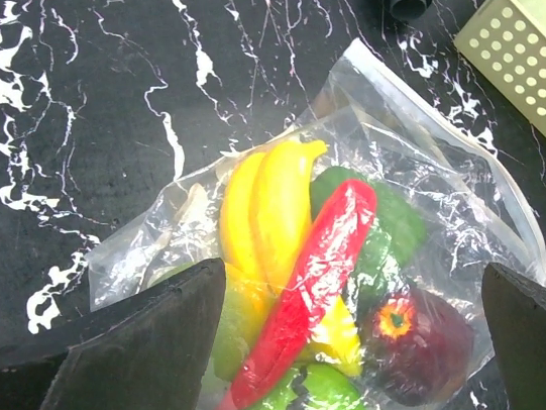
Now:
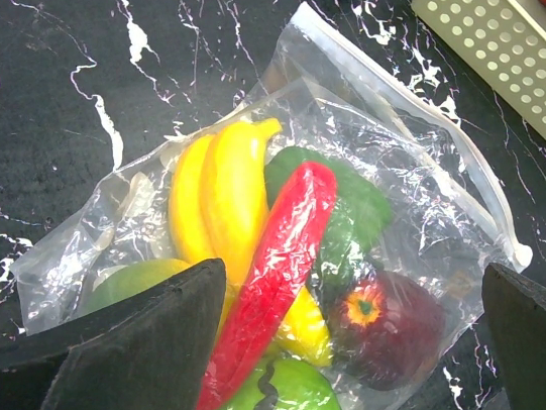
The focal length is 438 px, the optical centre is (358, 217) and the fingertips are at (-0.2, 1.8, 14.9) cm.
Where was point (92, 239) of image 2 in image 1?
[153, 239]
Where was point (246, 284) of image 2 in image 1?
[288, 287]
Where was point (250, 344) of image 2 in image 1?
[288, 344]
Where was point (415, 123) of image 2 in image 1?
[453, 151]
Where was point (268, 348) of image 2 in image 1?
[304, 350]
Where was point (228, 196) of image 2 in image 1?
[275, 207]
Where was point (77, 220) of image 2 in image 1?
[141, 221]
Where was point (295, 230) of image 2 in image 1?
[336, 241]
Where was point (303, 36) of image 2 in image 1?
[353, 69]
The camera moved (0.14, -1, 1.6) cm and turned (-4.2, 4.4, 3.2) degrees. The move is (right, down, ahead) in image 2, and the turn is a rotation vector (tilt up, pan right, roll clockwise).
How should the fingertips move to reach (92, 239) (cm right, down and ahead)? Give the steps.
Same point in image 1: (153, 239)
Lens distortion: small
Without the rotation = (153, 239) rotated by (4.2, -4.4, -3.2) degrees = (112, 220)
Disparity in x = 112 - 92 = 20 px
Pixels from centre = 112 - 358 = -246 px
Depth = (focal length · move right - pixels from centre · move ahead) / disparity = (438 · 0.14 - (-246) · 1.6) / 20 = (61.32 - (-393.6)) / 20 = 454.92 / 20 = 22.7 cm
Right of the camera ≈ -13.9 cm
Down from the camera ≈ 1.2 cm
Offset = (right, down, depth) - fingertips = (-13.9, 1.2, 22.7) - (-0.2, 1.8, 14.9) = (-13.7, -0.6, 7.8) cm
Between the fingers? no
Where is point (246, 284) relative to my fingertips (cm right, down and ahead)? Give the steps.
Same point in image 1: (288, 287)
Lens distortion: small
Without the rotation = (288, 287) rotated by (4.2, -4.4, -3.2) degrees = (257, 260)
Disparity in y = 260 - 284 = -24 px
Pixels from centre = 260 - 217 = 43 px
Depth = (focal length · move down - pixels from centre · move ahead) / disparity = (438 · (-1) - 43 · 1.6) / (-24) = (-438 - 68.8) / (-24) = -506.8 / (-24) = 21.1 cm
Right of the camera = (x - centre x) · depth / focal length = (246 - 358) · 21.1 / 438 = -5.4 cm
Down from the camera = (y - centre y) · depth / focal length = (284 - 217) · 21.1 / 438 = 3.2 cm
Offset = (right, down, depth) - fingertips = (-5.4, 3.2, 21.1) - (-0.2, 1.8, 14.9) = (-5.2, 1.4, 6.2) cm
Between the fingers? no
